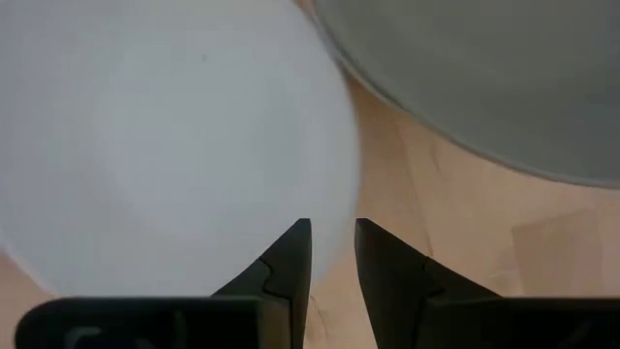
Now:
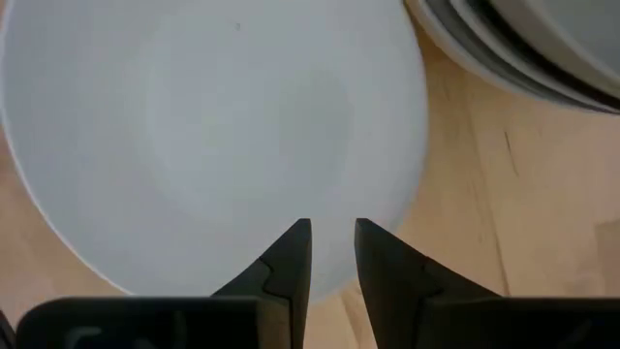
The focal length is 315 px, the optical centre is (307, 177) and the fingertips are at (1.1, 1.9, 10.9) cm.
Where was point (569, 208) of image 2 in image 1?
[488, 213]
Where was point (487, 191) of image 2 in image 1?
[418, 198]
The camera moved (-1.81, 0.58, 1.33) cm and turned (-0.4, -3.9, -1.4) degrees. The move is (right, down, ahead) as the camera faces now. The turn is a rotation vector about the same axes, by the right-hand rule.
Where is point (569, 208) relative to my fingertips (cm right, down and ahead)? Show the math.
In image 1: (488, 213)
Lens distortion: small
Without the rotation = (488, 213) rotated by (0.4, 3.9, 1.4) degrees = (517, 217)
Shift in x = 517 − 569 = -52 px
Pixels from centre = 517 − 307 = 210 px
Depth = (focal length × move right − pixels from centre × move ahead) / shift = (315 × (-1.81) − 210 × 1.33) / (-52) = (-570.15 − 279.3) / (-52) = -849.45 / (-52) = 16.3 cm
Right of the camera ≈ 13.7 cm
Down from the camera ≈ 1.7 cm
From the fingertips = (right, down, depth) − fingertips = (13.7, 1.7, 16.3) − (1.1, 1.9, 10.9) = (12.6, -0.2, 5.4) cm
Is that point where the fingertips would close? no
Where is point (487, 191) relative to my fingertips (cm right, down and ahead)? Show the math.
In image 1: (418, 198)
Lens distortion: small
Without the rotation = (418, 198) rotated by (0.4, 3.9, 1.4) degrees = (442, 199)
Shift in x = 442 − 487 = -45 px
Pixels from centre = 442 − 307 = 135 px
Depth = (focal length × move right − pixels from centre × move ahead) / shift = (315 × (-1.81) − 135 × 1.33) / (-45) = (-570.15 − 179.55) / (-45) = -749.7 / (-45) = 16.7 cm
Right of the camera = (x − centre x) × depth / focal length = (487 − 307) × 16.7 / 315 = 9.5 cm
Down from the camera = (y − centre y) × depth / focal length = (191 − 177) × 16.7 / 315 = 0.7 cm
From the fingertips = (right, down, depth) − fingertips = (9.5, 0.7, 16.7) − (1.1, 1.9, 10.9) = (8.4, -1.2, 5.8) cm
Is that point where the fingertips would close? no
